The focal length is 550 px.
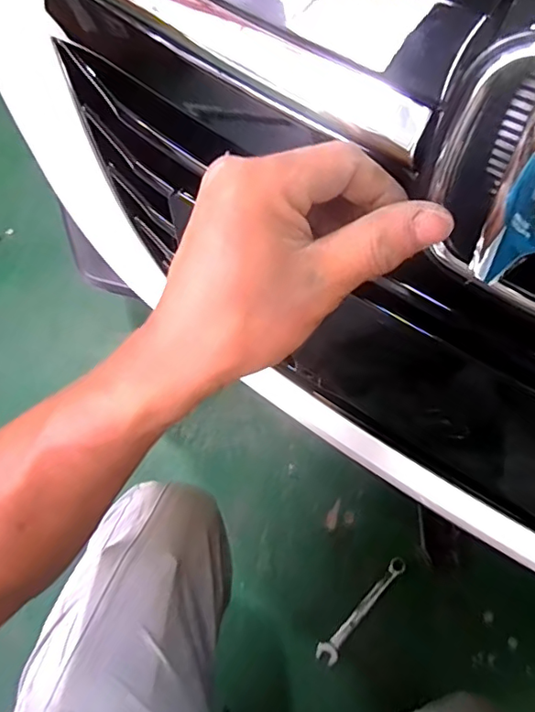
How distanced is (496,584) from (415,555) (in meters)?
0.118

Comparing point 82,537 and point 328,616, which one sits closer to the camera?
point 82,537

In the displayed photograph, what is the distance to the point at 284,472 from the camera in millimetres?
922

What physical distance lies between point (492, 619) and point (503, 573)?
0.209ft

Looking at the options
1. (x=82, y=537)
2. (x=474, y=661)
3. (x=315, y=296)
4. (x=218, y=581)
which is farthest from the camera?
(x=474, y=661)

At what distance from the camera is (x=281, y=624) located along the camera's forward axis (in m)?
0.815

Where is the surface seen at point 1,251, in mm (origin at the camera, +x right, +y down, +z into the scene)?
(-567, -225, 1159)

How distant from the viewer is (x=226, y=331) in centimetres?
21.5

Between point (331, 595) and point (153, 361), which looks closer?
point (153, 361)

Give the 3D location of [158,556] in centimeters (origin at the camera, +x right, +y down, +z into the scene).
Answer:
(-11.1, 20.1, 57.4)

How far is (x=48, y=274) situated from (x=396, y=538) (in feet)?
2.713

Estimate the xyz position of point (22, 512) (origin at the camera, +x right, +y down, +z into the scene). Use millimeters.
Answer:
(-116, 74, 267)

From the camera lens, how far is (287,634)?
0.809m

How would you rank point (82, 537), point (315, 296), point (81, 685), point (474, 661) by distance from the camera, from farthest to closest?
point (474, 661)
point (81, 685)
point (82, 537)
point (315, 296)

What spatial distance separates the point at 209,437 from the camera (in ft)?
3.143

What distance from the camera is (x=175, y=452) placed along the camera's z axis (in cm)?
94.1

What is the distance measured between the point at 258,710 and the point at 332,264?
74.6cm

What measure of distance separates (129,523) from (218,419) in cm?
37.7

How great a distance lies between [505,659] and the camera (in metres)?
0.793

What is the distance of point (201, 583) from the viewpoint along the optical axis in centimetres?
59.8

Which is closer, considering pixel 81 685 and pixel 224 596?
pixel 81 685

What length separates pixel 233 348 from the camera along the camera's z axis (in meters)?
0.219

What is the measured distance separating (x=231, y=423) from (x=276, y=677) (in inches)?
14.85
